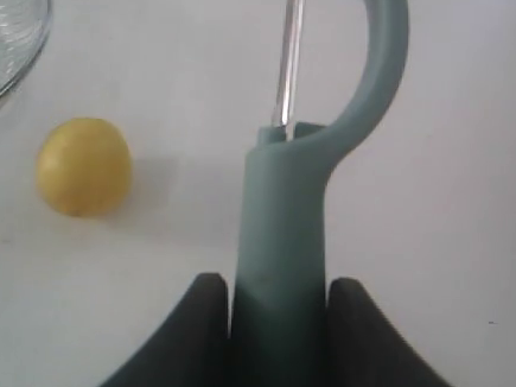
Operator: If I push the lemon from its right side, will it move away from the centre or toward the centre of the photo?
Robot: away from the centre
Operator: If this photo were converted to a disparity image with closer points shown lighter, which would be lighter, the peeler or the lemon?
Robot: the peeler
Operator: Does the left half of the photo contain less or more of the lemon than the right half?
Robot: more
Operator: With equal real widths, which would appear narrower in the image: the peeler or the lemon?
Robot: the lemon
